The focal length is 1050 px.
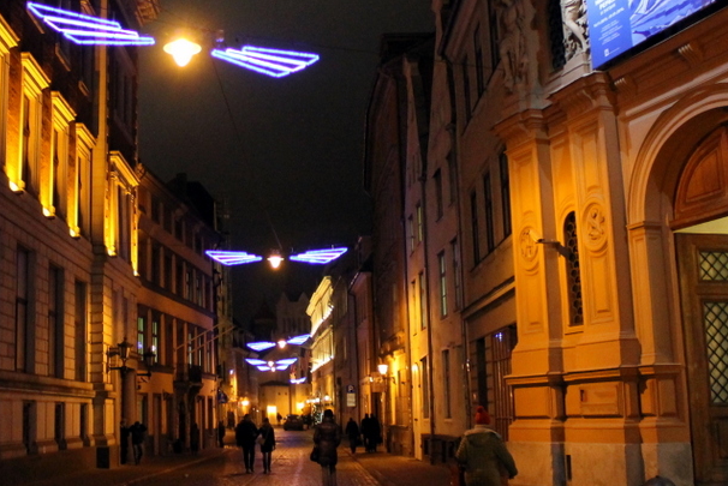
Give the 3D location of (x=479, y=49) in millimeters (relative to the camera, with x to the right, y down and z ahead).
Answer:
(2674, -4478, 24444)

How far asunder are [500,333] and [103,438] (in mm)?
15480

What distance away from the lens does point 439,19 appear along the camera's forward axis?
102ft

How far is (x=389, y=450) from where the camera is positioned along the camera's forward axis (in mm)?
42326

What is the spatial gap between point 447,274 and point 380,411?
22.2 m

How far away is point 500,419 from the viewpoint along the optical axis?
23.3 meters

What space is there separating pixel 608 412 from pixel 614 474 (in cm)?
95

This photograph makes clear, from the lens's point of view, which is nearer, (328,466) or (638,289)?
(638,289)

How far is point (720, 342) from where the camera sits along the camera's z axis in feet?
54.5

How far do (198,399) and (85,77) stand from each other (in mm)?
27759

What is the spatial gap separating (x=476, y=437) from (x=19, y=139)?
17606 mm

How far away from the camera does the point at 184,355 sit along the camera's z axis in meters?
53.4

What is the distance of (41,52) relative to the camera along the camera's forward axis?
1086 inches

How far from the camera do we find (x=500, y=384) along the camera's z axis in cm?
2353

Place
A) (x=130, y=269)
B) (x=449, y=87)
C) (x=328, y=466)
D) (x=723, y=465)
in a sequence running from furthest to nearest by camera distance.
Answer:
1. (x=130, y=269)
2. (x=449, y=87)
3. (x=328, y=466)
4. (x=723, y=465)

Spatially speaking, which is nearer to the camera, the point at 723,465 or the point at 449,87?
the point at 723,465

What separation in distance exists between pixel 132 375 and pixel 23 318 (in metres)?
14.8

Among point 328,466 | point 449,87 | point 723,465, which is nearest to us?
point 723,465

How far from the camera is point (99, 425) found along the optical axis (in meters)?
33.0

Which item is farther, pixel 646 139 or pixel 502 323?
pixel 502 323

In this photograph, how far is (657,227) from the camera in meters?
16.5

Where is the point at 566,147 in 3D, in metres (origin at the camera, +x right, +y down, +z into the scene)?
(3.44, -1.65, 18.23)

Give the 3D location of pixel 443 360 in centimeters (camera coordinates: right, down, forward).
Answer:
(229, 340, 3089)
